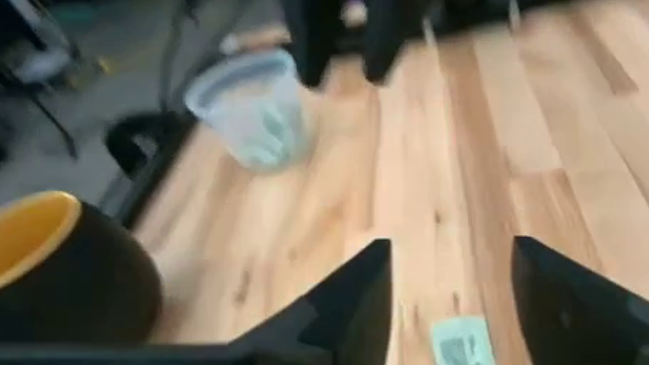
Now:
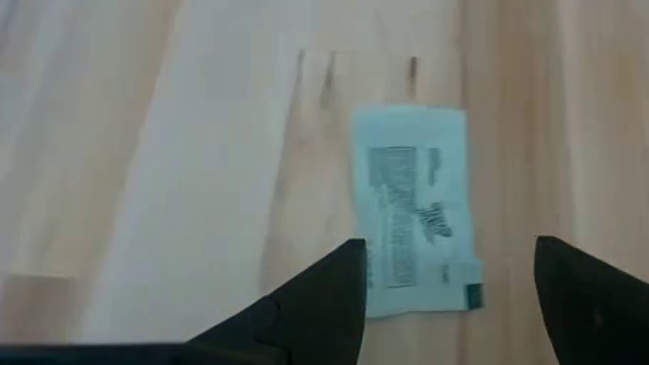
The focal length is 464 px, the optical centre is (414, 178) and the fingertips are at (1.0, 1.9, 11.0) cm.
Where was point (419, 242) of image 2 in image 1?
out of view
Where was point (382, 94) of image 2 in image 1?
[443, 313]
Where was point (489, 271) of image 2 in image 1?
out of view
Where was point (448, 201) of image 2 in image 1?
[483, 361]
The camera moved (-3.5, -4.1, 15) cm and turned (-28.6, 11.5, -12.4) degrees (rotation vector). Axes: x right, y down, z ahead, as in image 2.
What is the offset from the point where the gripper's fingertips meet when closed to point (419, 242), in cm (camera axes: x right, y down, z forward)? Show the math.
Same point in image 1: out of view, so can't triangulate
Estimated depth: about 13.0 cm
Right of the camera = (x - centre x) * depth / focal length = (419 - 414) * 13.0 / 464 = 0.1 cm
Down from the camera = (y - centre y) * depth / focal length = (242 - 178) * 13.0 / 464 = 1.8 cm
From the fingertips = (right, down, depth) - fingertips = (0.1, 1.8, 13.0) - (1.0, 1.9, 11.0) = (-0.9, -0.1, 2.0) cm
Would closing now pinch that exact spot? no
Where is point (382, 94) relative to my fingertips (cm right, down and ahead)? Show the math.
Same point in image 1: (443, 313)
Lens distortion: small
Without the rotation = (443, 313) rotated by (28.6, -11.5, 12.4) degrees = (344, 70)
Shift in x = 344 - 382 = -38 px
Pixels from centre = 344 - 414 = -70 px
Depth = (focal length * move right - pixels from centre * move ahead) / shift = (464 * (-3.5) - (-70) * 15) / (-38) = (-1624 - (-1050)) / (-38) = -574 / (-38) = 15.1 cm
Right of the camera = (x - centre x) * depth / focal length = (382 - 414) * 15.1 / 464 = -1.0 cm
Down from the camera = (y - centre y) * depth / focal length = (94 - 178) * 15.1 / 464 = -2.7 cm
From the fingertips = (right, down, depth) - fingertips = (-1.0, -2.7, 15.1) - (1.0, 1.9, 11.0) = (-2.0, -4.6, 4.1) cm
Would closing now pinch that exact spot? no
